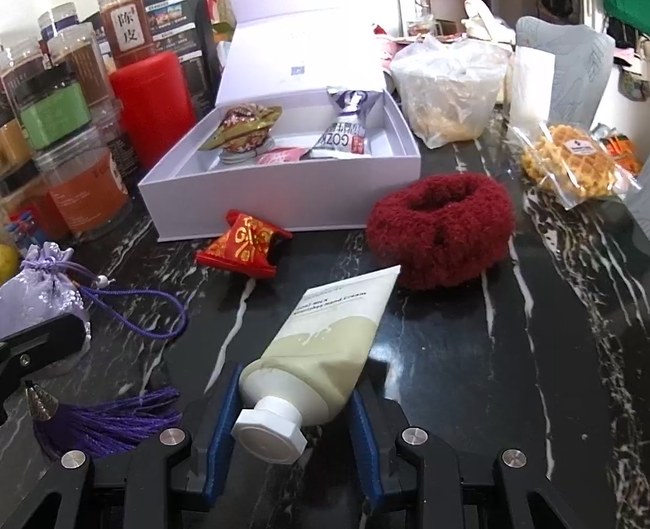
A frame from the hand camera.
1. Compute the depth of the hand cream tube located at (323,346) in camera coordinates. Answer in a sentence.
Measured from the camera, the hand cream tube located at (323,346) is 11.1 cm away.
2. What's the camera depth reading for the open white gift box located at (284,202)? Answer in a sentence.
The photo places the open white gift box located at (284,202) at a depth of 25.0 cm.
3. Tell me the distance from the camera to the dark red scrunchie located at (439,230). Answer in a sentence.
The z-distance from the camera to the dark red scrunchie located at (439,230) is 18.6 cm.
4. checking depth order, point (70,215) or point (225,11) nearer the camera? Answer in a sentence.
In this photo, of point (70,215) and point (225,11), the one closer to the camera is point (70,215).
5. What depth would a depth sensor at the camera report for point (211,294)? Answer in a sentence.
In this image, the depth of point (211,294) is roughly 22.3 cm.
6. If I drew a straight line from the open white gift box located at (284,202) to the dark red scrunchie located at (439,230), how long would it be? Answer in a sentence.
The distance separating the open white gift box located at (284,202) and the dark red scrunchie located at (439,230) is roughly 11.8 cm.
